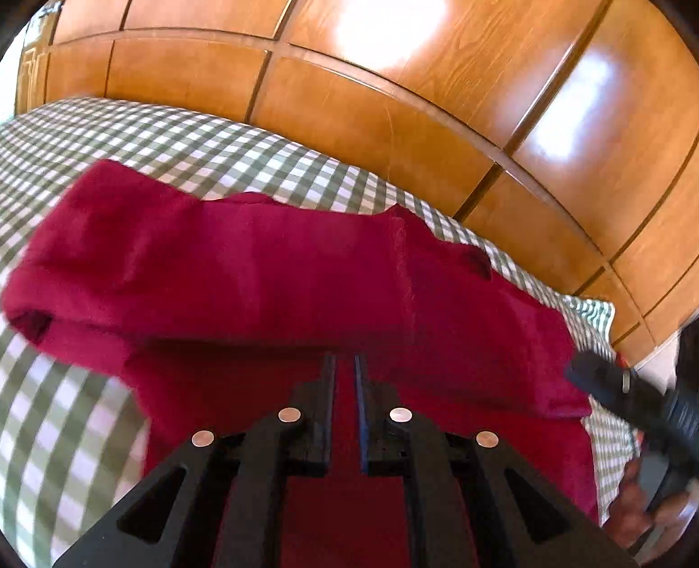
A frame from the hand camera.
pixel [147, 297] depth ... 130 mm
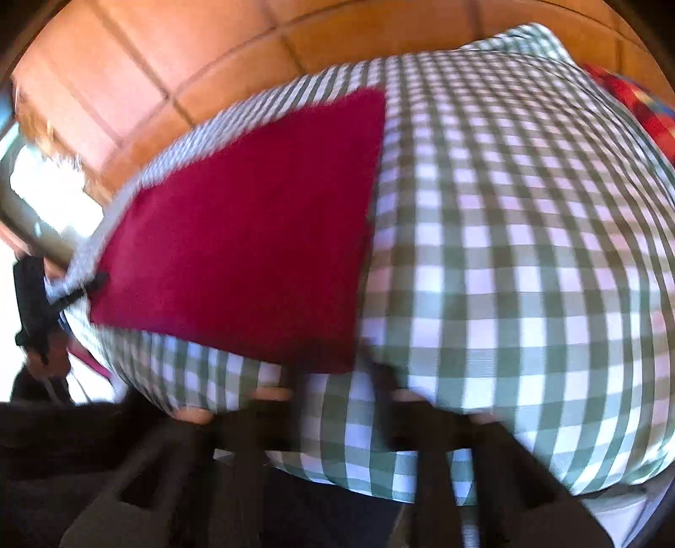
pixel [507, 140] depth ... 173 mm
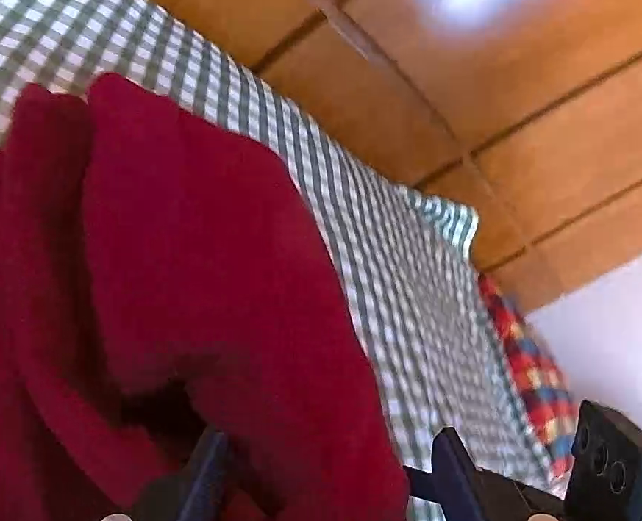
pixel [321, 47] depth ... 606 mm
